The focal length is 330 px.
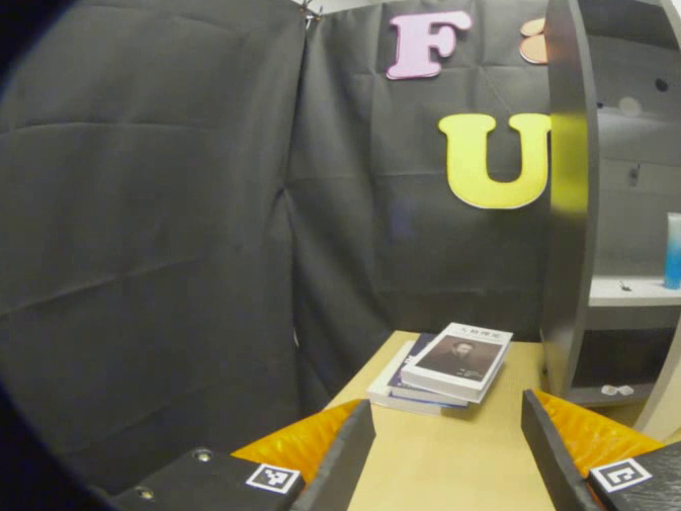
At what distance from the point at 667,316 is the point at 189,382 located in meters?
1.28

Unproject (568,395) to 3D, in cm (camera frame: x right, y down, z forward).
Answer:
(35.6, 28.1, 39.4)

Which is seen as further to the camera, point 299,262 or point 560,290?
point 299,262

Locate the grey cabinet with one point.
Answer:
(568, 179)

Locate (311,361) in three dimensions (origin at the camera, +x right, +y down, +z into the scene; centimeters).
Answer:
(-13.8, 46.7, 121.6)

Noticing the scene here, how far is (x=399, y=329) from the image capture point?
1.07 m

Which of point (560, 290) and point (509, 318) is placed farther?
point (509, 318)

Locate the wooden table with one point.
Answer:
(446, 503)

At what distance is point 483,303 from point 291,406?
2.612 ft

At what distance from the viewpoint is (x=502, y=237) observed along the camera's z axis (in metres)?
0.84

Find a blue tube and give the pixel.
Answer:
(677,250)

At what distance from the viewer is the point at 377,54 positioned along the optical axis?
94.8cm

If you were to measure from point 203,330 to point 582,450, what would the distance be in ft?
3.07

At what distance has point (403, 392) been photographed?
63.3 cm

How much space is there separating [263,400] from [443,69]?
4.560 ft

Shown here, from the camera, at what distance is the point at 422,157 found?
36.55 inches

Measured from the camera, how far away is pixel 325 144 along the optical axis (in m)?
1.03

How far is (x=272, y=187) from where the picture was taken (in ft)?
3.42

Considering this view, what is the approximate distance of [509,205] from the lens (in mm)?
808

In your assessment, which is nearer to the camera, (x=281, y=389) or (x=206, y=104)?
(x=206, y=104)
